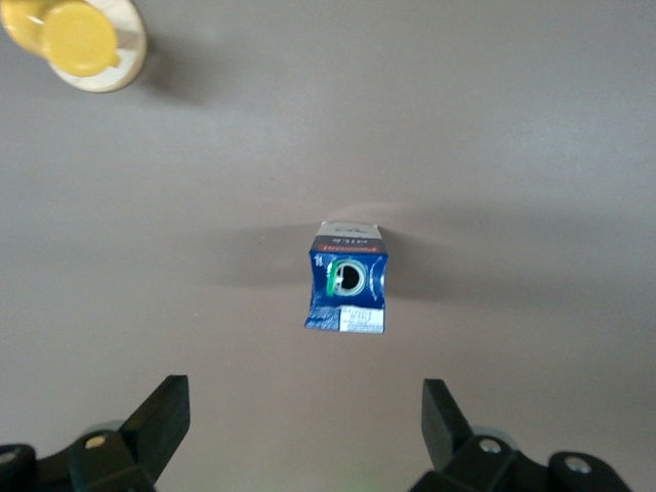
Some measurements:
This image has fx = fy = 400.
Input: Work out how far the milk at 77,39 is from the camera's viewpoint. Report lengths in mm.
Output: Approx. 368 mm.
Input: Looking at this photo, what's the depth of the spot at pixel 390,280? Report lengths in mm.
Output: Approx. 560 mm.
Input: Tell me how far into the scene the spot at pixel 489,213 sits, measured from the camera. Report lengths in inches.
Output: Approx. 21.0 in.
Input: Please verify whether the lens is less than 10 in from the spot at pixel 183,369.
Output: No.
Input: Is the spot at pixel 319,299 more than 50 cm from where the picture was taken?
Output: No.
